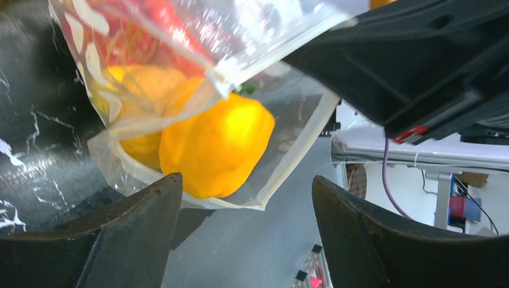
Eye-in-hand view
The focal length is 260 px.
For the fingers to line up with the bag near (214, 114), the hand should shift 19 millimetres to the left.
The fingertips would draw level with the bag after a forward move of 35 millimetres.
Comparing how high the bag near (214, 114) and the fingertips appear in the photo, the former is higher.
